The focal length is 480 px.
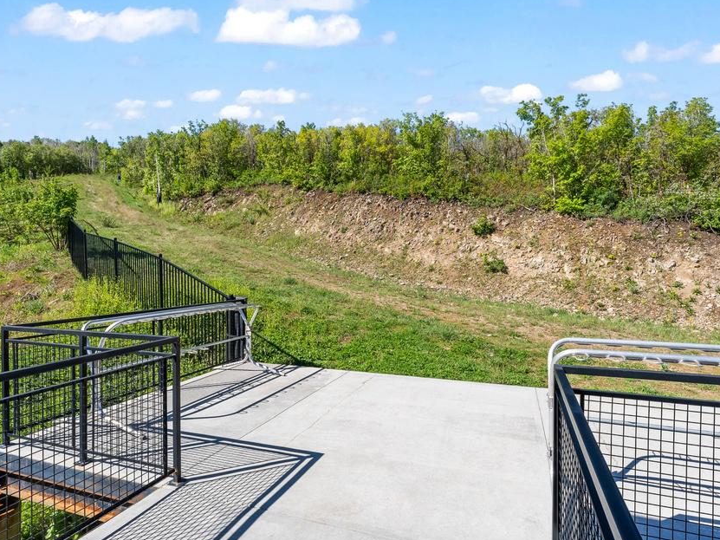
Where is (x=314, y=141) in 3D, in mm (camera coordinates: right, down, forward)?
(-2800, -8033, 30022)

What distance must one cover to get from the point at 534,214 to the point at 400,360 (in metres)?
13.3

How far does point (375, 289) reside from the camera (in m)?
17.3

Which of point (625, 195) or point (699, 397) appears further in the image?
point (625, 195)

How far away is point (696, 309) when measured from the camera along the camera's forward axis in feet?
47.6

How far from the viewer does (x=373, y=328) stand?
1091 centimetres

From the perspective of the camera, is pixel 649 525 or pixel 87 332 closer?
pixel 649 525

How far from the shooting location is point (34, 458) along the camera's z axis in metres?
4.30

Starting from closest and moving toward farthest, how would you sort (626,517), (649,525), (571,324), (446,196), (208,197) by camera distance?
(626,517)
(649,525)
(571,324)
(446,196)
(208,197)

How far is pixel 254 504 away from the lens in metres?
3.76

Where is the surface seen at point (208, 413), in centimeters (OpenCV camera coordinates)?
(-185, 175, 590)

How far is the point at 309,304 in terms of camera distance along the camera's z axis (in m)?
12.2

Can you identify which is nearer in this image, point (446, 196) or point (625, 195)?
point (625, 195)

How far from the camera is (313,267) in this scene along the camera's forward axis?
21114 millimetres

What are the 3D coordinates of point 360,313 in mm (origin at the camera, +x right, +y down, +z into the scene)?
(7, 1105, 12201)

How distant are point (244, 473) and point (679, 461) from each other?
161 inches

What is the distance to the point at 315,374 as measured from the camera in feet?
25.7

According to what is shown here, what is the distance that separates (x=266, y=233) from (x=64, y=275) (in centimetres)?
1252

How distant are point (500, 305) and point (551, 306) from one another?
75.9 inches

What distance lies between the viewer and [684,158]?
1782 centimetres

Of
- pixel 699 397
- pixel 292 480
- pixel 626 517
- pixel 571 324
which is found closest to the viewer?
pixel 626 517

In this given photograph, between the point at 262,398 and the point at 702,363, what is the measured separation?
5056 mm

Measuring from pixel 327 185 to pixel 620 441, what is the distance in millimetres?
23890
